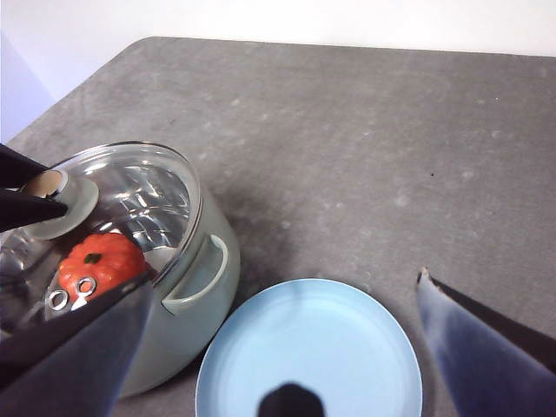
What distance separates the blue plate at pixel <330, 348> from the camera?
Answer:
About 37.9 cm
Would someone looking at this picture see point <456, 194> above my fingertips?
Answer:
Yes
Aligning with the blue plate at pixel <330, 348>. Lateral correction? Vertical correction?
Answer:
4.5 cm to the right / 19.2 cm down
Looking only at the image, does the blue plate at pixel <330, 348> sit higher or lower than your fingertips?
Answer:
Lower
